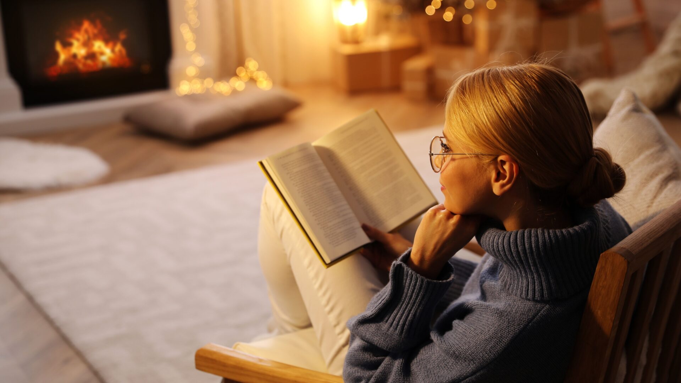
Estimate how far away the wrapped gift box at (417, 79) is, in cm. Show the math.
Opposite edges: (420, 54), (420, 100)
Physical size ~ 30.7 cm
Size in the image = 100 - 54 = 46 px
Focal length ~ 640 px
Depth = focal length * physical size / size in the image = 640 * 30.7 / 46 = 427.1 cm
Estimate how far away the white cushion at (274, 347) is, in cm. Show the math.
Opposite edges: (232, 346), (326, 367)
Physical size ~ 19.1 cm
Size in the image = sqrt((326 - 232)**2 + (367 - 346)**2) = 96 px
Depth = focal length * physical size / size in the image = 640 * 19.1 / 96 = 127.3 cm
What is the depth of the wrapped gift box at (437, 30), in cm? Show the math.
Opposite edges: (412, 29), (463, 29)
Physical size ~ 33.0 cm
Size in the image = 463 - 412 = 51 px
Depth = focal length * physical size / size in the image = 640 * 33.0 / 51 = 414.1 cm
